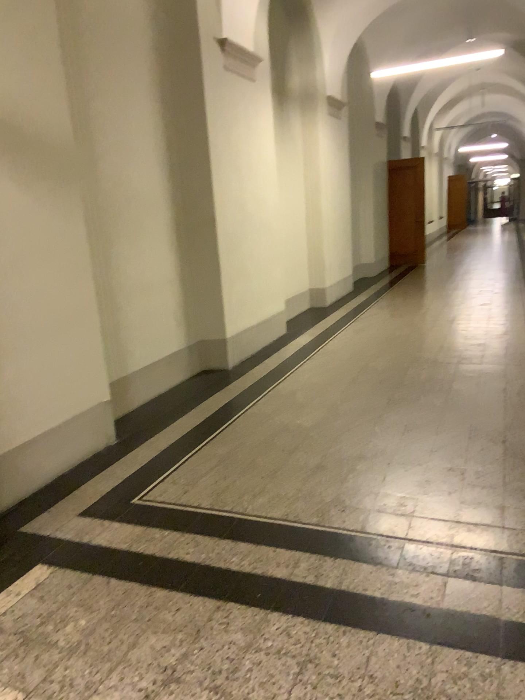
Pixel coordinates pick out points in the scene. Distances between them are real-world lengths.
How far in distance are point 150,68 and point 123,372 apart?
2505mm

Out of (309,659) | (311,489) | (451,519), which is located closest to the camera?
(309,659)

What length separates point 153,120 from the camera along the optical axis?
16.0ft

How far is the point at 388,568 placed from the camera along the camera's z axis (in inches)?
94.5

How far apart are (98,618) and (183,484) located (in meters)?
1.11

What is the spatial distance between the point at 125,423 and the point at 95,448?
48 centimetres

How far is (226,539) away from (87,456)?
145cm

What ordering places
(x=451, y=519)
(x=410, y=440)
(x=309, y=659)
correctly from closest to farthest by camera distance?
(x=309, y=659) < (x=451, y=519) < (x=410, y=440)

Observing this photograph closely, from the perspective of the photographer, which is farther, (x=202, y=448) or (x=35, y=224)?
(x=202, y=448)

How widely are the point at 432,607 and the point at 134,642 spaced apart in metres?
1.09

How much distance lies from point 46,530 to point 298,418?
1.92m

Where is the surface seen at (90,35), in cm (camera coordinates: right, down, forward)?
(-122, -221, 411)

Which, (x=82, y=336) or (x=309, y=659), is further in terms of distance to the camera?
(x=82, y=336)

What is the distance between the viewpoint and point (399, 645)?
1979 mm

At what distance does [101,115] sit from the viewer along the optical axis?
4242 millimetres

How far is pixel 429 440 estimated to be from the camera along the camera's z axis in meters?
3.67

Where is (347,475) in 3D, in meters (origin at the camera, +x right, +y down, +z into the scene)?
(0.47, 0.72, 3.26)

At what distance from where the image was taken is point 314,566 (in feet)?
8.04

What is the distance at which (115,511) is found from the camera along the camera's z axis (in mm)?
3027

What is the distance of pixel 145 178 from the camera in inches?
189

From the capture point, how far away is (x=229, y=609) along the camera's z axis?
222 centimetres

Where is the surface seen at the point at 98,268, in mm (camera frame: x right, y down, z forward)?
(-1212, -587, 4273)

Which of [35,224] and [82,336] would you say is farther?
[82,336]
